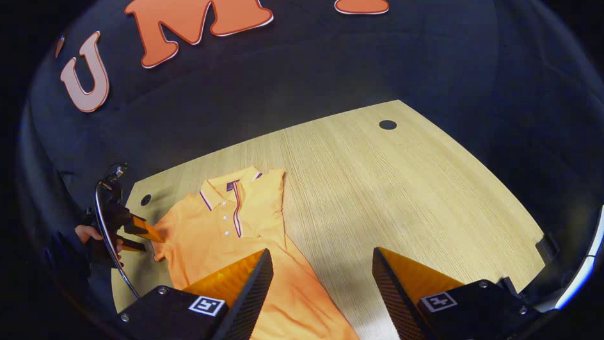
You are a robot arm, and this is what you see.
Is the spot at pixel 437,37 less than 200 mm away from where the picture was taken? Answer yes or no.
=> No
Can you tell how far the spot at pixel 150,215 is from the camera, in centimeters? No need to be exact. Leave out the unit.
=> 48
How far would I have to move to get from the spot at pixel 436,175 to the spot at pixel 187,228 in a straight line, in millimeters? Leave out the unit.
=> 578
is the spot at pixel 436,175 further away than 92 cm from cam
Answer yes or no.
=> No
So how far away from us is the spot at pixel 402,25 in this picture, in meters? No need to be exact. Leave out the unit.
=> 0.39
